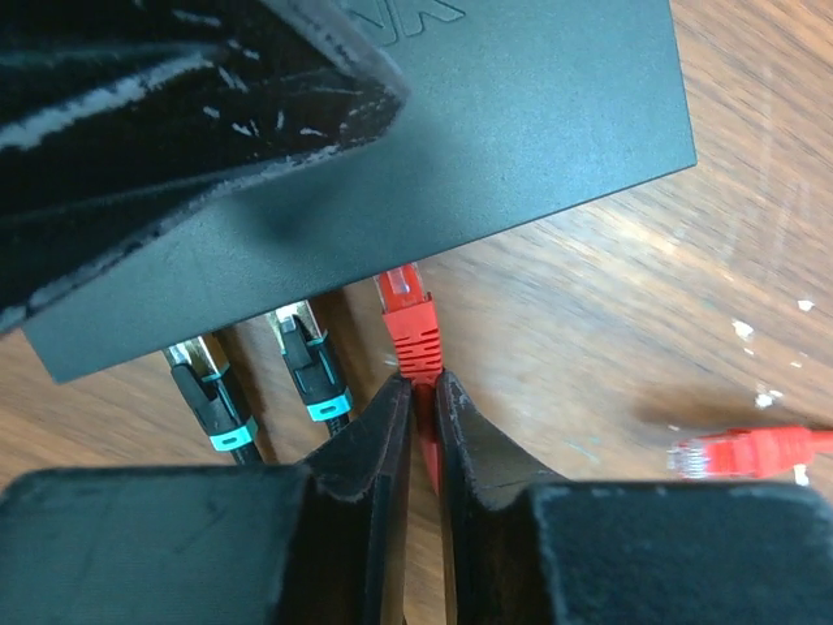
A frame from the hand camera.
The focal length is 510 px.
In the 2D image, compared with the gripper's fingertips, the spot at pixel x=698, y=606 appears lower.
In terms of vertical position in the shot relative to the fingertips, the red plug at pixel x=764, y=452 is further down.
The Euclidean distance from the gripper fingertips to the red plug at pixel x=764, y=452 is 10.1 cm.
